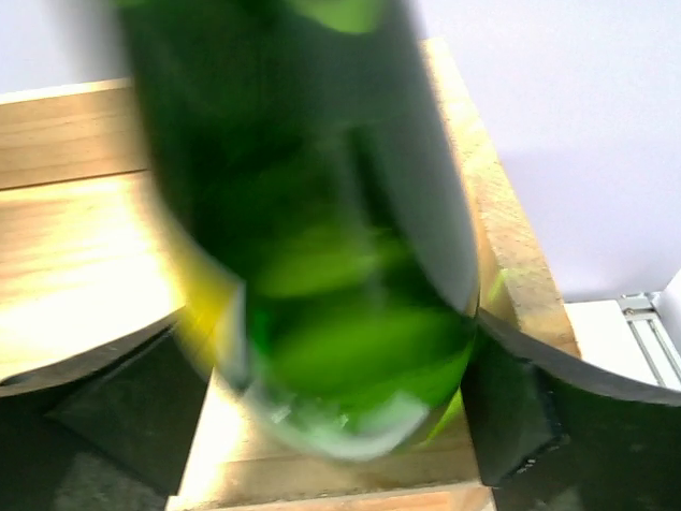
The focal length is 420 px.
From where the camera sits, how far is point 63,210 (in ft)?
0.809

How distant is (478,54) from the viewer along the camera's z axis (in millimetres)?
346

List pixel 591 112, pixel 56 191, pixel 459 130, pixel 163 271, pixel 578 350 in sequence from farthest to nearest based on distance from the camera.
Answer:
pixel 591 112, pixel 56 191, pixel 163 271, pixel 459 130, pixel 578 350

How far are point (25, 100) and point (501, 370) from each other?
26.7cm

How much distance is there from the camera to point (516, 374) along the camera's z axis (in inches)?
3.42

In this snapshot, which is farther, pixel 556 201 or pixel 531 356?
pixel 556 201

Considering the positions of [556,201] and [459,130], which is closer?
[459,130]

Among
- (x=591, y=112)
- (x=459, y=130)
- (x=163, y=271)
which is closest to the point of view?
(x=459, y=130)

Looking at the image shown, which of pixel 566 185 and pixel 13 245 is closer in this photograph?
pixel 13 245

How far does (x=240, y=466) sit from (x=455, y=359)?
0.091 meters

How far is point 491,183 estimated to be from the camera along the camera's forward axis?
14.8 cm

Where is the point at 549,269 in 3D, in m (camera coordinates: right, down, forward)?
(0.063, 0.004, 0.125)

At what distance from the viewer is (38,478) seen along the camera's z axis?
0.068 m

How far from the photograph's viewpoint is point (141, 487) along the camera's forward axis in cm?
9.6

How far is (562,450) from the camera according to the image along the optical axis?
0.067 meters

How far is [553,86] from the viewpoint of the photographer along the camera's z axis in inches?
14.51

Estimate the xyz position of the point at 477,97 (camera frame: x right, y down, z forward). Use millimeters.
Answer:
(124, -143, 377)

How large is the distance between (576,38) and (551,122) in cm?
8.1

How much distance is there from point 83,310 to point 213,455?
101 millimetres

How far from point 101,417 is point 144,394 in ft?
0.052

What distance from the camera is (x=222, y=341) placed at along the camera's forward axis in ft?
0.328

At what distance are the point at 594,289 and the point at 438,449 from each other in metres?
0.597

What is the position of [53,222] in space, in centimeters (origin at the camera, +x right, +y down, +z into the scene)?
(-16.4, -1.9, 24.2)
